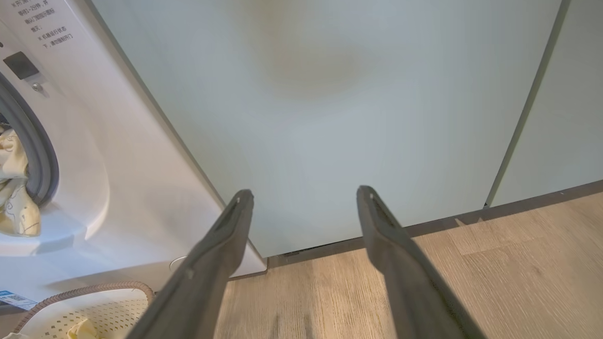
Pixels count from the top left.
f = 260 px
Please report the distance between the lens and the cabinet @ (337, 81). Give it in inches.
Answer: 10.0 in.
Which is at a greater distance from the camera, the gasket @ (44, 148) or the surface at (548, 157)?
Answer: The surface at (548, 157).
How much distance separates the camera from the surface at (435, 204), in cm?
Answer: 41.9 cm.
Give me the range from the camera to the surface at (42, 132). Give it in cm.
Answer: 28.2 cm.
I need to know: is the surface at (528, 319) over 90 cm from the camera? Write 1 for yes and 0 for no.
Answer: 0
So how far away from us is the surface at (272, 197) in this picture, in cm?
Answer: 36.4 cm.
